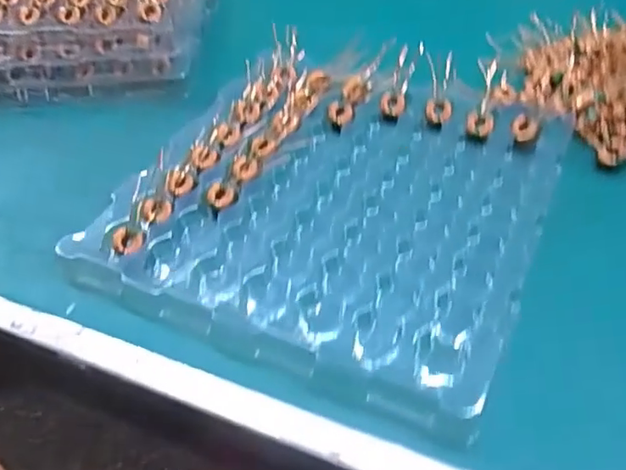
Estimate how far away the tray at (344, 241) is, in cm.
41.2
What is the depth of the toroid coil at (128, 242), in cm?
38.9
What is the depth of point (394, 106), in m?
0.48
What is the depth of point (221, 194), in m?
0.41
